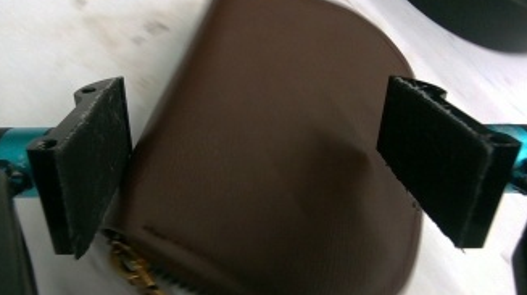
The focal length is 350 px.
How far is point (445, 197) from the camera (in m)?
0.078
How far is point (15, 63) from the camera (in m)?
0.118
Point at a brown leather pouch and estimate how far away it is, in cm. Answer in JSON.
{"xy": [266, 210], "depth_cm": 8.8}
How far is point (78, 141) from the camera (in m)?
0.071
